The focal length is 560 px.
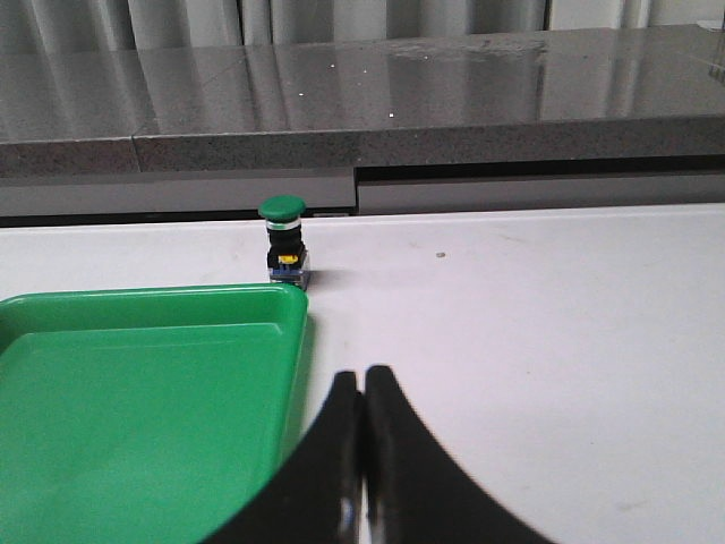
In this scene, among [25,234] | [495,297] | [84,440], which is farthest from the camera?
[25,234]

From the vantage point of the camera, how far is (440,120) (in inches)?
22.56

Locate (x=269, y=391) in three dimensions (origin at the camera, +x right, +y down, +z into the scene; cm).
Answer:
(-6.0, 8.9, 37.4)

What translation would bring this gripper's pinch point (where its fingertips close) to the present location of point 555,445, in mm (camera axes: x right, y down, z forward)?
(110, 75, 206)

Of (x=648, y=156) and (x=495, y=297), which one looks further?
(x=648, y=156)

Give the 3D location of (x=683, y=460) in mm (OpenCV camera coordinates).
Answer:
(179, 111, 309)

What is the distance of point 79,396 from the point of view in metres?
0.381

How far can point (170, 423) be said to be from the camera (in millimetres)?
353

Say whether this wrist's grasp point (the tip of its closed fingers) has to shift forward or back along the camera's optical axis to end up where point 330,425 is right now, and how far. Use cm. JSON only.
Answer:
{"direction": "back", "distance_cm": 2.8}

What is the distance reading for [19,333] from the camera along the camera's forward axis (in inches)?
17.41

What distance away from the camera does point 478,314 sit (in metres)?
0.439

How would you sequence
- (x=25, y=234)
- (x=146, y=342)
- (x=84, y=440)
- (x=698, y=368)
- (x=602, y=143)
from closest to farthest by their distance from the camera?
(x=84, y=440), (x=698, y=368), (x=146, y=342), (x=602, y=143), (x=25, y=234)

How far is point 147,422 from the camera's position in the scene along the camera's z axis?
355 millimetres

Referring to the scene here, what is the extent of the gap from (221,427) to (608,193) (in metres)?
0.462

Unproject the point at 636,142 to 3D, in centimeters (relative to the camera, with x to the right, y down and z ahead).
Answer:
(27.0, -11.4, 54.8)

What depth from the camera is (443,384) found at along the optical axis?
0.371 meters

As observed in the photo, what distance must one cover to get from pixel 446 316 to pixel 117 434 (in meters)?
0.245

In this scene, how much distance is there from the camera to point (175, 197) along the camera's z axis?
2.028 ft

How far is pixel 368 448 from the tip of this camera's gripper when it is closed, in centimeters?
2.6

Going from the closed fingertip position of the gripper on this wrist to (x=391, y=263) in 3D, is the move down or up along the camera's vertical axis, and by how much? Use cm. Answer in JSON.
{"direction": "up", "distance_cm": 2.8}

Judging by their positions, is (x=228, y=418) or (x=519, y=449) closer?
(x=519, y=449)

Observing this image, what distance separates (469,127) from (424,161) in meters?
0.055

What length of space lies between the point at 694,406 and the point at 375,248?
0.292m

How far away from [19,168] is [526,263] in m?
0.526

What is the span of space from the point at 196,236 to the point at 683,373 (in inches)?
17.98

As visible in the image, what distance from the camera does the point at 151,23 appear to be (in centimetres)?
116.5

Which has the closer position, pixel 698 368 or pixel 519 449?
pixel 519 449
